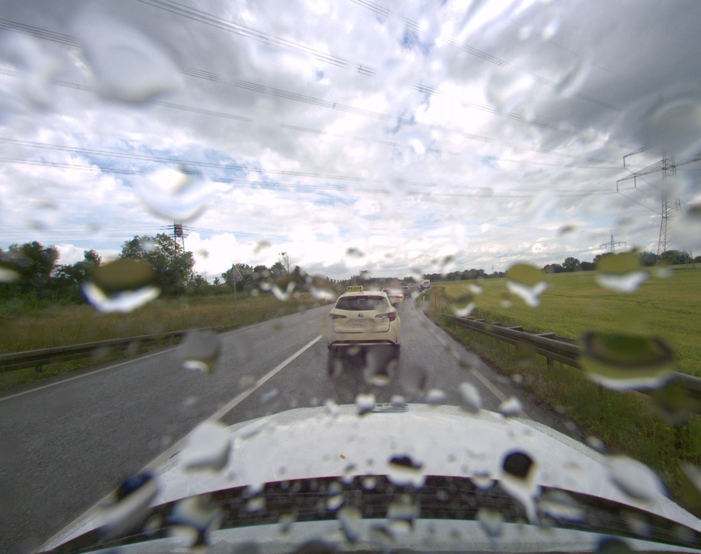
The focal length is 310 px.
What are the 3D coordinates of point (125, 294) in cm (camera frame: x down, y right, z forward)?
(309, -3993, 5988)

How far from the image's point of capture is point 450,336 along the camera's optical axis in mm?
9089

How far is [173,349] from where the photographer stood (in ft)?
28.5

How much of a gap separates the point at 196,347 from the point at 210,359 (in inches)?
84.1

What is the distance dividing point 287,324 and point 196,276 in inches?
2201

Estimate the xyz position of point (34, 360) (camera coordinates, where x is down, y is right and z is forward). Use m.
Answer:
(1.57, -5.90, 6.44)

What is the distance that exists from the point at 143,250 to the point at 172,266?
15.9ft

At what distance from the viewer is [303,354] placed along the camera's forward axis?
7.41 metres

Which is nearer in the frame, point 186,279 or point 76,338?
point 76,338

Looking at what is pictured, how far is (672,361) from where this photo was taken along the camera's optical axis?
625 centimetres

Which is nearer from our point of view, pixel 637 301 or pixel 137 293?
pixel 637 301

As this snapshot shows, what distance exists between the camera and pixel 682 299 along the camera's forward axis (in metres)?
20.8

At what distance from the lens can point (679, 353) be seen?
7.55 m

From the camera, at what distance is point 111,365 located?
7157 millimetres

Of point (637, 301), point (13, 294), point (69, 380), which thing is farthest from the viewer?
point (13, 294)

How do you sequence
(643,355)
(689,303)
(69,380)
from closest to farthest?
(69,380) < (643,355) < (689,303)

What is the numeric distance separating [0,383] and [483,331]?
31.9 feet

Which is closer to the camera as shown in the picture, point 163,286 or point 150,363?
point 150,363

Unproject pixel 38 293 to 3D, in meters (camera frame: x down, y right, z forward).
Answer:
(2.14, -40.15, 44.50)

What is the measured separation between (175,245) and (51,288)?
20.0 metres

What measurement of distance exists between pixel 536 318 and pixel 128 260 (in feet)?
212

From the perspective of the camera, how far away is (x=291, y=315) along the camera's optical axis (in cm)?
1822

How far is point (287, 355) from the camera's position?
725 centimetres
